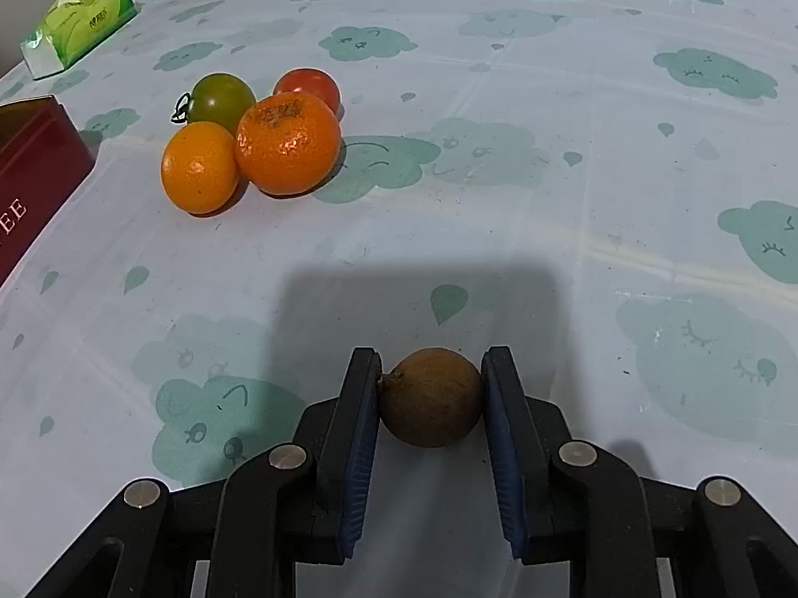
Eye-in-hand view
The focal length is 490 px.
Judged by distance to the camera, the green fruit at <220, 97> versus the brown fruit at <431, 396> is farther.
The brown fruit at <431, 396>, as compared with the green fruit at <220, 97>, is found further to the right in the image.
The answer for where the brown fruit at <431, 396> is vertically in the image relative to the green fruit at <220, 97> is down.
